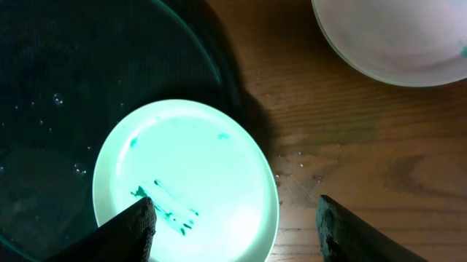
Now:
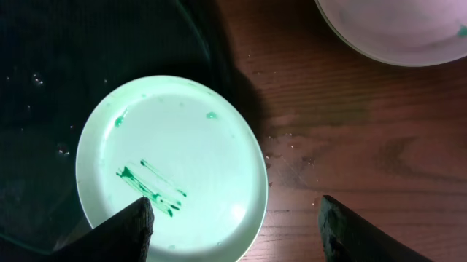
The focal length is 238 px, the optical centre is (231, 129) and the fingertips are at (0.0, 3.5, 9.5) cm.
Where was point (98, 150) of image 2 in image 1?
[113, 169]
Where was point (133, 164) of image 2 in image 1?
[147, 183]
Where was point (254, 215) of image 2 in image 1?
[266, 234]
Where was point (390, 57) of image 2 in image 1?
[394, 78]
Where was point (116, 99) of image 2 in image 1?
[132, 121]
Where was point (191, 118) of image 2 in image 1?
[203, 139]
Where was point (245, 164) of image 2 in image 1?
[256, 183]
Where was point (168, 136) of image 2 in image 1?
[180, 156]
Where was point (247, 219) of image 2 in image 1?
[260, 237]
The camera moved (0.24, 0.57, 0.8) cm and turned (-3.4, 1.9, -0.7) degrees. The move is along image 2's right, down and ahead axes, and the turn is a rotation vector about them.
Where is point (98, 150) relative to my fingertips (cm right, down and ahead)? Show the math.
In image 1: (113, 169)
Lens distortion: small
Corrected for the turn = (113, 169) rotated by (3.4, -1.9, 0.7) degrees = (104, 154)
Parallax in x = 104 - 98 = 6 px, too small to triangulate
Depth ≈ 23.1 cm
Right of the camera ≈ -13.1 cm
Down from the camera ≈ 2.0 cm
From the fingertips = (right, down, depth) - fingertips = (-13.1, 2.0, 23.1) - (0.0, 3.5, 9.5) = (-13.1, -1.5, 13.6) cm
Between the fingers? no
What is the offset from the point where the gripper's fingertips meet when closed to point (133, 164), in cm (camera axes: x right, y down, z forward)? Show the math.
In image 1: (147, 183)
Lens distortion: small
Corrected for the turn = (147, 183) rotated by (3.4, -1.9, 0.7) degrees = (138, 168)
Parallax in x = 138 - 133 = 5 px, too small to triangulate
Depth ≈ 22.9 cm
Right of the camera = (x - centre x) × depth / focal length = (133 - 231) × 22.9 / 238 = -9.4 cm
Down from the camera = (y - centre y) × depth / focal length = (164 - 129) × 22.9 / 238 = 3.4 cm
From the fingertips = (right, down, depth) - fingertips = (-9.4, 3.4, 22.9) - (0.0, 3.5, 9.5) = (-9.4, -0.1, 13.4) cm
Between the fingers? no
